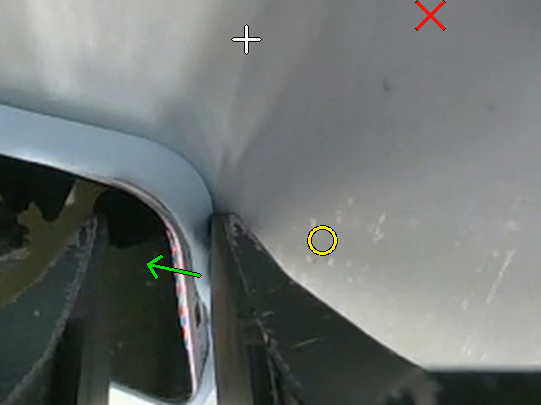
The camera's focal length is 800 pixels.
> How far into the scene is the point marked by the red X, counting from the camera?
About 3.9 inches
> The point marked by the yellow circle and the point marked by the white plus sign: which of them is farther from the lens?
The point marked by the yellow circle
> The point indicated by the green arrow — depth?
About 5.9 inches
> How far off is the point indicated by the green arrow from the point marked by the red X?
About 2.9 inches
